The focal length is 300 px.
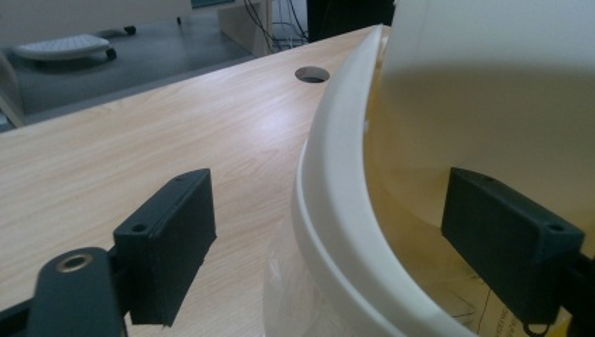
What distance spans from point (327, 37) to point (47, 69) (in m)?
1.471

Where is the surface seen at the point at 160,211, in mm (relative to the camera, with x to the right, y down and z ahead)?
(-32, 10, 72)

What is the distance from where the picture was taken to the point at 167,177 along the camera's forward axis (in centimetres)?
27.9

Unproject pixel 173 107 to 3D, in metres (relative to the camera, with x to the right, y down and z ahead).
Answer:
(-0.146, -0.072, 0.360)

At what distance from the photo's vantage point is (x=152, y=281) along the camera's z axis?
2.56 inches

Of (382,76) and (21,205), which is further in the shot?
(21,205)

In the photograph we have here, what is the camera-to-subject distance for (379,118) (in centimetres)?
8.8

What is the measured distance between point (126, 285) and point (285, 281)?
0.230 ft

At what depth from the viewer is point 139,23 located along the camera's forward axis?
1.255m

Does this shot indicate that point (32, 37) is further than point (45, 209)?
Yes

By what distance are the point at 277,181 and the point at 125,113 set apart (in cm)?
20.5

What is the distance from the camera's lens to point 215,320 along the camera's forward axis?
0.633 feet

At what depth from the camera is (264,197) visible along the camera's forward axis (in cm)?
26.8

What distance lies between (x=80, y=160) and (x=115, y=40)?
6.489ft

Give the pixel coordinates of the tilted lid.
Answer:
(490,77)

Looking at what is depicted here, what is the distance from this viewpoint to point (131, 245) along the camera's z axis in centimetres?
6.3

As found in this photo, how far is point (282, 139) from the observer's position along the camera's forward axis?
12.85 inches

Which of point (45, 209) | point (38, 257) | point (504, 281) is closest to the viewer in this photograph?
point (504, 281)
